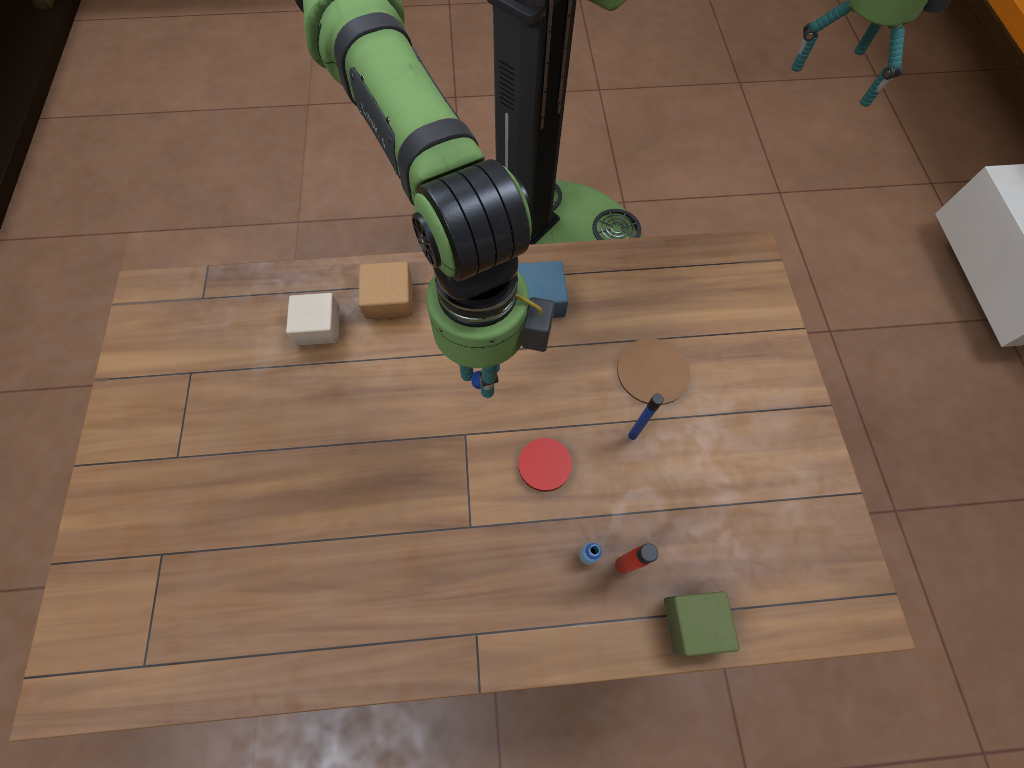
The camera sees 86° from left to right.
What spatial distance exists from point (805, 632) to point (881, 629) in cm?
8.9

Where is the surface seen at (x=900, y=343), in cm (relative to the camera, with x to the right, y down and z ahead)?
(118.7, -12.4, 167.0)

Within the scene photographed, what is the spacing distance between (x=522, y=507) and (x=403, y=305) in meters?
0.32

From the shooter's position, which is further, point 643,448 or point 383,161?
point 383,161

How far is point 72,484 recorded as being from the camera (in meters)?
0.69

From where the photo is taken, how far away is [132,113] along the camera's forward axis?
2015mm

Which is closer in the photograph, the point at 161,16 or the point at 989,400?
the point at 989,400

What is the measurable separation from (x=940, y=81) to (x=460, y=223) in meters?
2.71

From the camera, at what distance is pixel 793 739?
1.25 m

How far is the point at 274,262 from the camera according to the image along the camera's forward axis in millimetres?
825

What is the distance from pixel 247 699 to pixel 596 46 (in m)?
2.42

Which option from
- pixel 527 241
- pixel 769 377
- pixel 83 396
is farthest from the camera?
pixel 83 396

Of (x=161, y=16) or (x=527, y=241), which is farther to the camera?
(x=161, y=16)

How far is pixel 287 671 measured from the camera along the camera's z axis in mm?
608

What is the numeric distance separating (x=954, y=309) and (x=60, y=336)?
9.035 feet

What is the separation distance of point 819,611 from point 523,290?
1.731 ft

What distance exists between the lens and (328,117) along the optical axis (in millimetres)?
2019

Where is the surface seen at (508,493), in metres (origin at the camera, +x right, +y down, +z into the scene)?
(-0.004, 0.138, 0.690)

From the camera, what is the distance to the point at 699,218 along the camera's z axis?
185.3cm

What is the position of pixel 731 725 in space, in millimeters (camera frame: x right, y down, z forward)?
(508, 790, 1264)

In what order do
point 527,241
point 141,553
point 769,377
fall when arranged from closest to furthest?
point 527,241 < point 141,553 < point 769,377

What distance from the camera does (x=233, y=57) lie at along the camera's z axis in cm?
214.2

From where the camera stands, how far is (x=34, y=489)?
4.792ft
